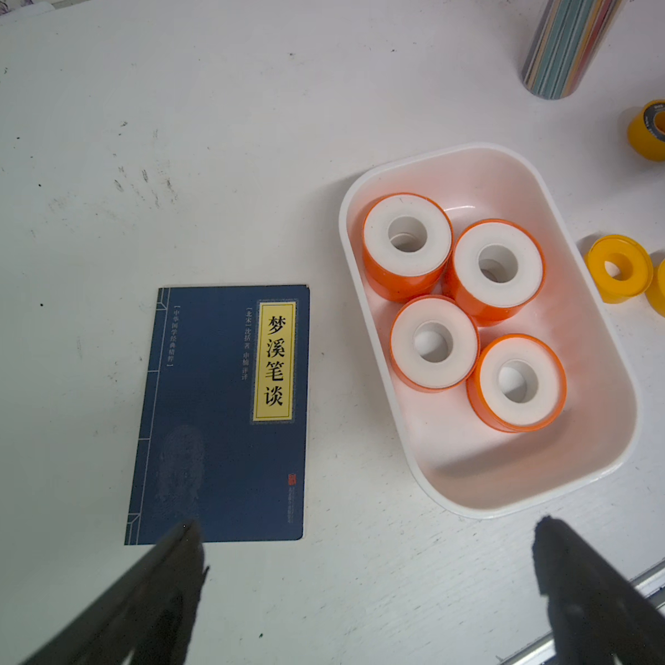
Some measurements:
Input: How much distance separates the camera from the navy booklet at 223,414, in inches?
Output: 11.3 inches
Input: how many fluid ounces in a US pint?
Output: There are 16 US fluid ounces in a US pint.
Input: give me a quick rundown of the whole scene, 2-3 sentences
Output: A white tabletop holds a dark blue book with Chinese text and a white plastic tray with four orange-and-white rolls in it. A few small yellow rolls sit at the right edge, and a striped multicolored object is at the top right. Two dark gripper fingers show at the bottom of the frame.
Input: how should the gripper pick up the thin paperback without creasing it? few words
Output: Grip opposite edges, lift gently
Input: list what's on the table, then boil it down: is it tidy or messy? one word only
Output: Tidy
